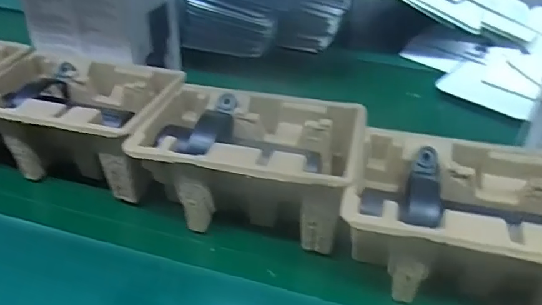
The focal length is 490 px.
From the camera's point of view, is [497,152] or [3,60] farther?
[3,60]

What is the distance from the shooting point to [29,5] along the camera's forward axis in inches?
23.90

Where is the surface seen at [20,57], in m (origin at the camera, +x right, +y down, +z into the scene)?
(-0.319, -0.121, 0.628)

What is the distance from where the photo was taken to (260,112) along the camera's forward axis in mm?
564

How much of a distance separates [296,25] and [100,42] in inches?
14.31

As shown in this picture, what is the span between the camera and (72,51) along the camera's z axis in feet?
2.071

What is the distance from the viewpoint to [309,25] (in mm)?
864

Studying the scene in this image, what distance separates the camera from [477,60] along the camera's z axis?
2.817ft

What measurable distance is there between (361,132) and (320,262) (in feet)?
0.463

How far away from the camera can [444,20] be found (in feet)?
2.817

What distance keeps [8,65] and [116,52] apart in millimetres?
134

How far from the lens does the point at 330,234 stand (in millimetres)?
499

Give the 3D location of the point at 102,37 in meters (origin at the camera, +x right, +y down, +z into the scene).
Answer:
(-0.209, -0.142, 0.610)

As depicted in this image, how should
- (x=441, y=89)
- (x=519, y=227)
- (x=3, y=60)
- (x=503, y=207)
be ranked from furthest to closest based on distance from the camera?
(x=441, y=89) → (x=3, y=60) → (x=503, y=207) → (x=519, y=227)

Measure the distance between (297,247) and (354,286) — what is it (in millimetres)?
75

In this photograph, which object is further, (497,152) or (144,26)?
(144,26)

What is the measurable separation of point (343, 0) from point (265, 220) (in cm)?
49.7

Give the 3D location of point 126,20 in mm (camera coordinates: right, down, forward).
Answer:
(-172, -157, 588)

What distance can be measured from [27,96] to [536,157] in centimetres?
55.7

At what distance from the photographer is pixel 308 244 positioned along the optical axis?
51.2 centimetres

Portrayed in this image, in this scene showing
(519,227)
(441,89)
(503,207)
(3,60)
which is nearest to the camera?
(519,227)

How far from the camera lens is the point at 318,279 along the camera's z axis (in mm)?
493

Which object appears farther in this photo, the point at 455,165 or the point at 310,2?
the point at 310,2
